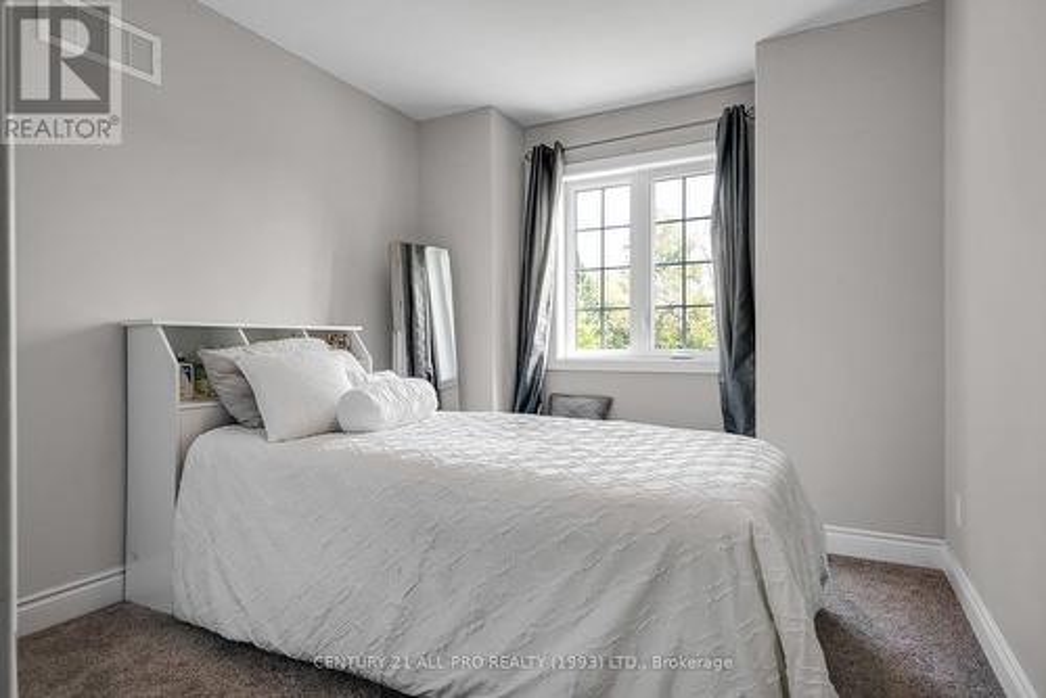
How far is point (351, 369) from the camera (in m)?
2.646
